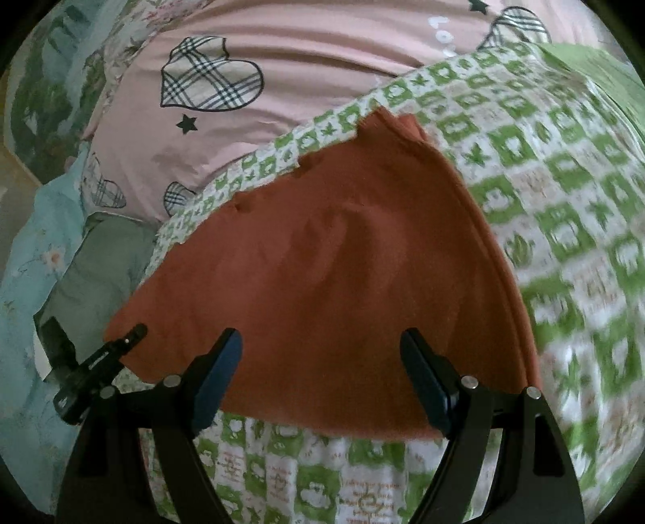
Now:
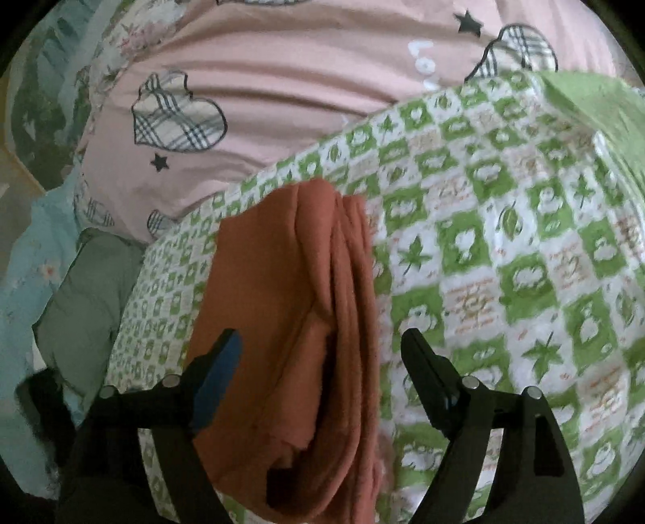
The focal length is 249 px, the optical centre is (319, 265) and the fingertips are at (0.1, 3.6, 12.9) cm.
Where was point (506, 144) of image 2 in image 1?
[522, 88]
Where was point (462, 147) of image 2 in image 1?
[488, 91]
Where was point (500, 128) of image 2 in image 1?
[514, 80]
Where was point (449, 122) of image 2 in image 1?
[472, 77]
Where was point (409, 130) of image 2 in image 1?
[439, 84]
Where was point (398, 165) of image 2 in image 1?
[439, 104]
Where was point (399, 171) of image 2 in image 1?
[442, 107]
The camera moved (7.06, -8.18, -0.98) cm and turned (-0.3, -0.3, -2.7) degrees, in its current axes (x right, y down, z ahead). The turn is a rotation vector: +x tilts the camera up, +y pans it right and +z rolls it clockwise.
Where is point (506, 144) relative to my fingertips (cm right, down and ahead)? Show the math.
Same point in image 1: (522, 88)
Lens distortion: too large to triangulate
Depth ≈ 16.2 cm
Right of the camera ≈ 17.4 cm
Down from the camera ≈ -11.3 cm
Offset = (right, down, depth) - fingertips = (17.4, -11.3, 16.2) - (0.1, 3.6, 12.9) = (17.3, -14.9, 3.3) cm
Is that point where the fingertips would close? no
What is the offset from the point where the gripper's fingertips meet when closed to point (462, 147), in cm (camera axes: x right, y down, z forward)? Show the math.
Same point in image 1: (488, 91)
Lens distortion: too large to triangulate
Depth ≈ 19.3 cm
Right of the camera ≈ 13.9 cm
Down from the camera ≈ -11.6 cm
Offset = (right, down, depth) - fingertips = (13.9, -11.6, 19.3) - (0.1, 3.6, 12.9) = (13.8, -15.2, 6.4) cm
Is that point where the fingertips would close? no
